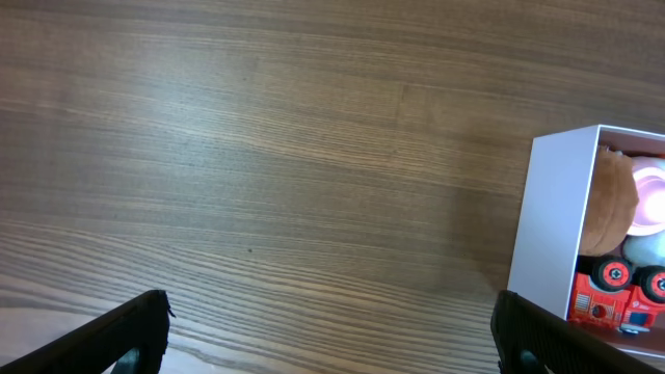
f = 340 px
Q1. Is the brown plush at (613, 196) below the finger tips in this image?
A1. no

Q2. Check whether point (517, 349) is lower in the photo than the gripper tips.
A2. yes

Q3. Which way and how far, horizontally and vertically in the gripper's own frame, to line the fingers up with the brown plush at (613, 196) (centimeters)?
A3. right: 24.6 cm, then down: 6.3 cm

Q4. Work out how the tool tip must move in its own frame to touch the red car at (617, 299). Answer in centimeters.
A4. right: 27.3 cm, then down: 16.5 cm, then forward: 17.0 cm

